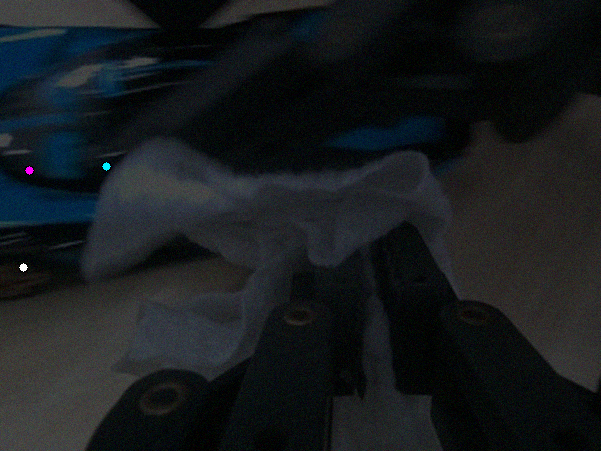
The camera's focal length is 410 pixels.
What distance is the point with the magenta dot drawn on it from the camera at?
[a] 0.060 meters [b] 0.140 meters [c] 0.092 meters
c
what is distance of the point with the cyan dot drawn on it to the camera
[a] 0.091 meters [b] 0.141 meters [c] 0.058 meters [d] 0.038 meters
a
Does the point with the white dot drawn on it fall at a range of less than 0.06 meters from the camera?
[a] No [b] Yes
a
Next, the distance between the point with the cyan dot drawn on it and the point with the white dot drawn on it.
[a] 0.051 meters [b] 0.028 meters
b
